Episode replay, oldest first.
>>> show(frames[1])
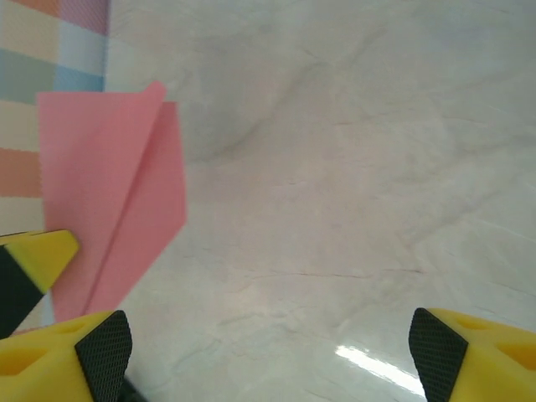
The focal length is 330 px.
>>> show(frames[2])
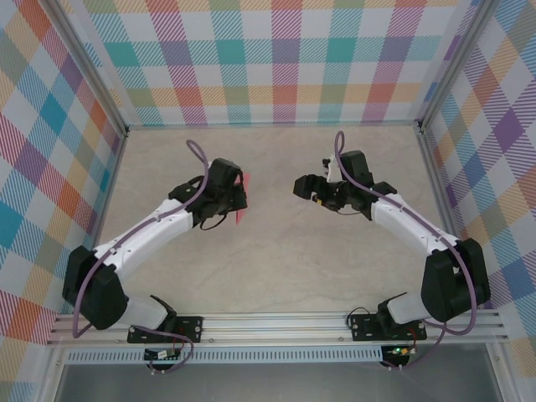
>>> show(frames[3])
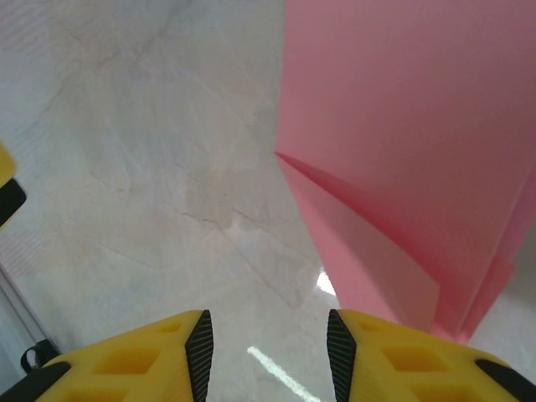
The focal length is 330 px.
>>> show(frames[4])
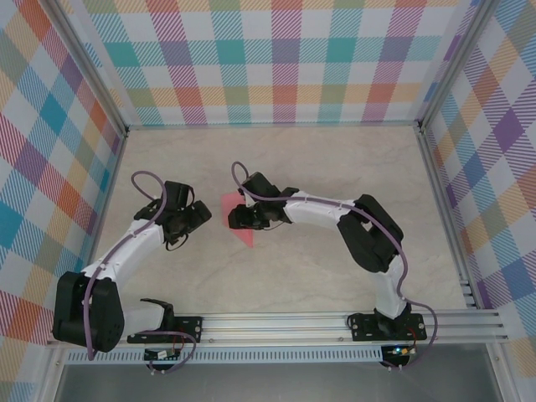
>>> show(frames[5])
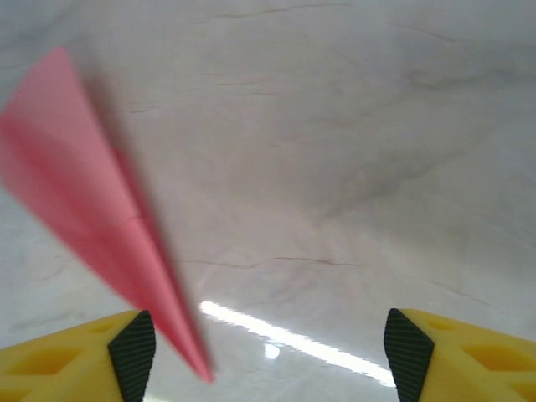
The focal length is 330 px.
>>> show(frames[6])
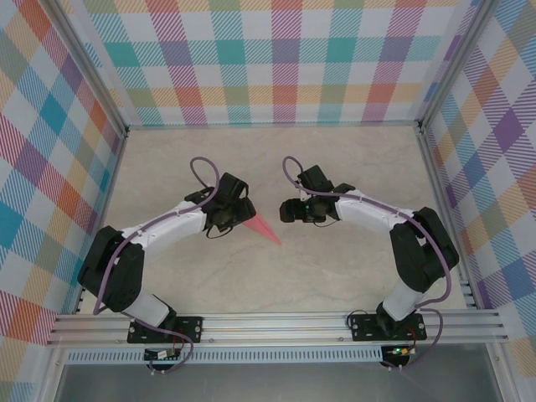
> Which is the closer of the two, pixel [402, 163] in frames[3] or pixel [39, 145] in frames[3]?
pixel [402, 163] in frames[3]
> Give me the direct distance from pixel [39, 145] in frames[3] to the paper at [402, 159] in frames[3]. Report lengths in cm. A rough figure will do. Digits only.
34
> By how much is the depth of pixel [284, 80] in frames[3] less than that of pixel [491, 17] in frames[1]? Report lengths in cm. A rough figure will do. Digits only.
5
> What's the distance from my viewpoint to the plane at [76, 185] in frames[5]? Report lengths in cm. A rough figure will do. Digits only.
19
